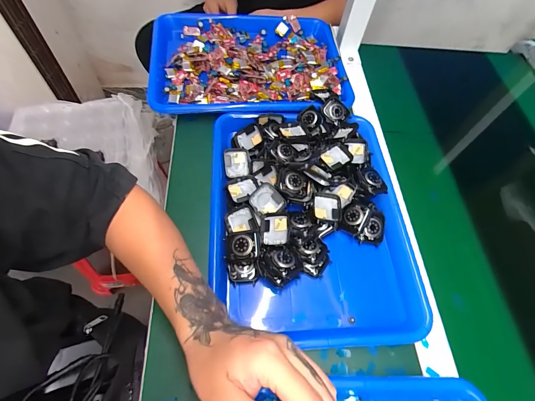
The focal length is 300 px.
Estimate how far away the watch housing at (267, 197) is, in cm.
38.8
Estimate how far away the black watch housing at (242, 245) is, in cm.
36.2
